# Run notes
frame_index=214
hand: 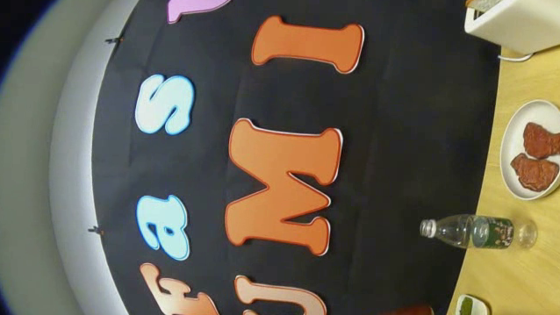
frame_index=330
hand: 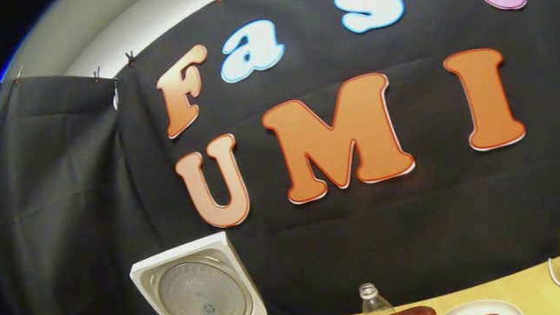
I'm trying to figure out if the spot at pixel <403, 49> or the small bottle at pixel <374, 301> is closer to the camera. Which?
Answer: the small bottle at pixel <374, 301>
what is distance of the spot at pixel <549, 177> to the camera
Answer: 498 millimetres
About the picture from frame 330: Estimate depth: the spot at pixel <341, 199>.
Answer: 758 millimetres
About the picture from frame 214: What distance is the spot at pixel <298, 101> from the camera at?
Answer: 748 millimetres
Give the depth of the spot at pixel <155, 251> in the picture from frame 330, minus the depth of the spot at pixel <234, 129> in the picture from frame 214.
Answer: 270 millimetres
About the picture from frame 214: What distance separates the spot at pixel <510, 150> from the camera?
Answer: 457 millimetres
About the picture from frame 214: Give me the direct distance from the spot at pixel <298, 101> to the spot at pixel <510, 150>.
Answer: 541 millimetres
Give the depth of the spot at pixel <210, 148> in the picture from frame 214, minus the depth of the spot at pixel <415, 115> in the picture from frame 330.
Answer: 156 millimetres
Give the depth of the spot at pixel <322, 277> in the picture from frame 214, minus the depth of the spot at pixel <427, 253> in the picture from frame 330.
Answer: 113 millimetres
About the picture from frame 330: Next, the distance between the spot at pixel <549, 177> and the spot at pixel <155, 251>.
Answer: 1433 millimetres
